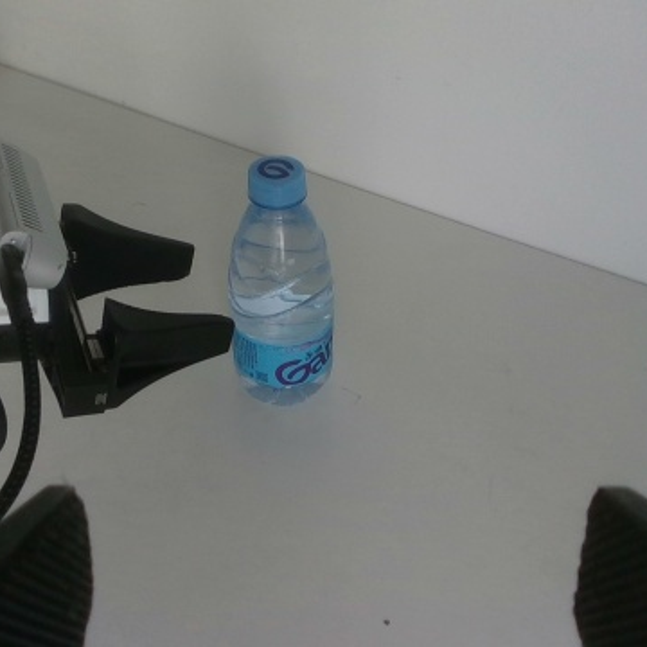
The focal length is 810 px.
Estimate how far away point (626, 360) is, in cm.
56.6
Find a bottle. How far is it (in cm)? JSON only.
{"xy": [279, 263], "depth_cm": 46.7}
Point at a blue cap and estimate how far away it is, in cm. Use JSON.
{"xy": [279, 189], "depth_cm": 44.7}
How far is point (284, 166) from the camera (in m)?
0.46
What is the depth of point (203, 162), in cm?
73.7
